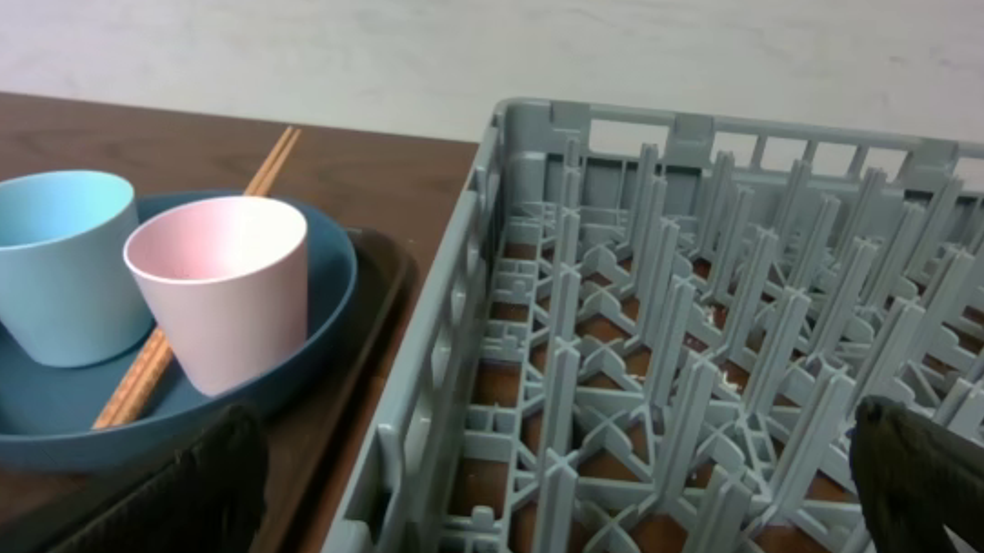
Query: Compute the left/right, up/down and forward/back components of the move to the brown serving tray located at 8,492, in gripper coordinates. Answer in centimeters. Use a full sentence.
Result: Move the gripper 23.1 centimetres left, 13.3 centimetres down and 10.9 centimetres forward.
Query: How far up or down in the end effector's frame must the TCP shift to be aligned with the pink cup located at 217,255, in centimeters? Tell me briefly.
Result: The gripper should go 6.4 centimetres down.
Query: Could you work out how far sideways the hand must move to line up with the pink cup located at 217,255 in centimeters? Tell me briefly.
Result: Close to 17.1 centimetres left.
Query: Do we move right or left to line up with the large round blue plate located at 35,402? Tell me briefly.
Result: The answer is left.
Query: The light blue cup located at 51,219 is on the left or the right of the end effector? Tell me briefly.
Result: My answer: left.
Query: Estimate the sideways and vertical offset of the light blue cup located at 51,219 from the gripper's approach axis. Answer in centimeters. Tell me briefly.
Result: The gripper should go 25.8 centimetres left and 4.7 centimetres down.
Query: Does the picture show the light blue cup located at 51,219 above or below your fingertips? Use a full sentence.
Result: The light blue cup located at 51,219 appears above the fingertips in the picture.
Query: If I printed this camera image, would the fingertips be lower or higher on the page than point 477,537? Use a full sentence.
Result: The fingertips are higher in the camera image.
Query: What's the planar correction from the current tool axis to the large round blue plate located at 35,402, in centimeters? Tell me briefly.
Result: Go 25.1 centimetres left and 12.2 centimetres down.
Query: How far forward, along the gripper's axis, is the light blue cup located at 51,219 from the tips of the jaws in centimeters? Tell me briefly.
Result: The light blue cup located at 51,219 is 20.6 centimetres ahead.
